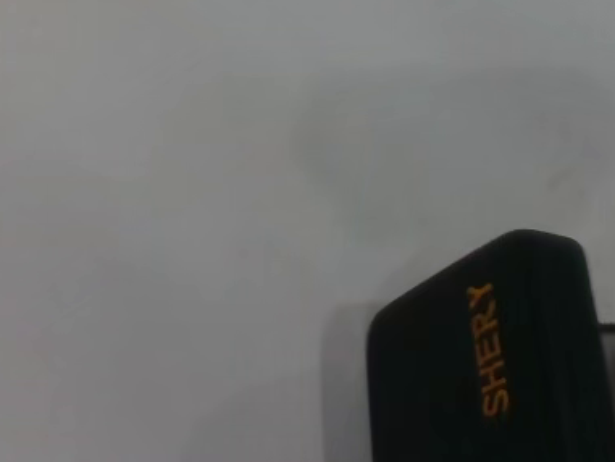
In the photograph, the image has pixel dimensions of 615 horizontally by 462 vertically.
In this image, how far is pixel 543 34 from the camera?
1.097ft

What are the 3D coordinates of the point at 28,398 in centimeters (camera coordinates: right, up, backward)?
(-7.4, -4.4, -26.2)

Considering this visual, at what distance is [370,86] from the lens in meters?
0.318

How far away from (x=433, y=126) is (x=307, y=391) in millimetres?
97

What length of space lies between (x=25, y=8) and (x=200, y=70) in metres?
0.060

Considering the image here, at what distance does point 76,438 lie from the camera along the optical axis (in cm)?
25.9

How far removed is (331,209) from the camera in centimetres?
29.7

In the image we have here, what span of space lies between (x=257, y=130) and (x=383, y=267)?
0.059 metres

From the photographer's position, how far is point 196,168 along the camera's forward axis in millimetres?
298

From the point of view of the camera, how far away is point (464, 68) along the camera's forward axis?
1.066 feet

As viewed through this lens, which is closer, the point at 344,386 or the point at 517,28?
the point at 344,386

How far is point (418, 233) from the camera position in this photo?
0.972 feet

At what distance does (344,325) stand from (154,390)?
2.21 inches

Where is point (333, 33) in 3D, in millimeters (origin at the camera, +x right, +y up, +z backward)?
(9, 66, -326)

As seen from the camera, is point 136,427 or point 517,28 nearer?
point 136,427

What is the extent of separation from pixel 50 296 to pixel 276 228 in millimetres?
67

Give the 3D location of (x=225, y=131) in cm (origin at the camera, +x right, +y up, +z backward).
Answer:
(-2.6, 3.1, -30.5)

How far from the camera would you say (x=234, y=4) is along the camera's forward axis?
0.327m

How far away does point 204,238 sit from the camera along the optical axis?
0.288 m

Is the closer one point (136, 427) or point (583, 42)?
point (136, 427)

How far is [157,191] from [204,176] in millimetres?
15
